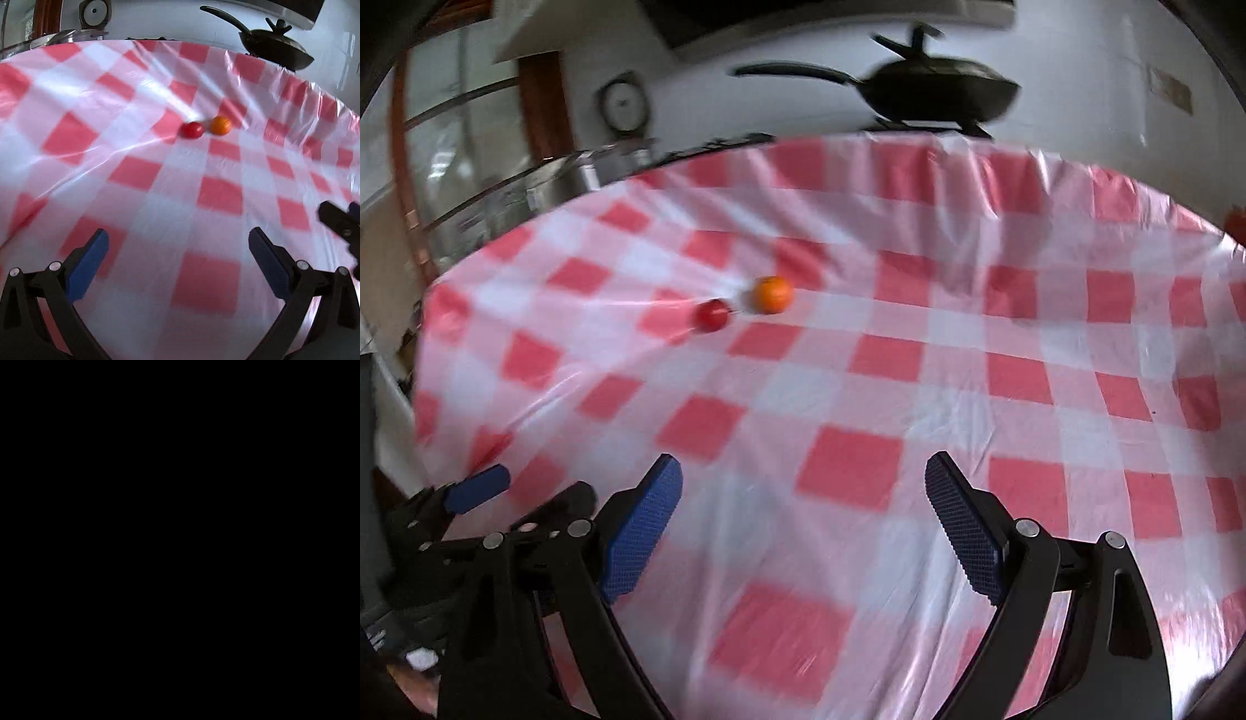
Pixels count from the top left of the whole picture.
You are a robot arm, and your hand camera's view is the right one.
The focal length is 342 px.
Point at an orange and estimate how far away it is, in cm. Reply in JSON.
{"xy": [773, 294], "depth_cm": 33.9}
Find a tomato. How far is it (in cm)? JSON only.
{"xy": [711, 315], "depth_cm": 33.0}
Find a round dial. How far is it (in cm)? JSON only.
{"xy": [626, 106], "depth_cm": 79.7}
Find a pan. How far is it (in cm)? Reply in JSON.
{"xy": [935, 91], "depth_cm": 35.4}
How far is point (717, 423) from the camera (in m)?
0.244
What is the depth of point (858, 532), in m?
0.167
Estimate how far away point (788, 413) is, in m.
0.243
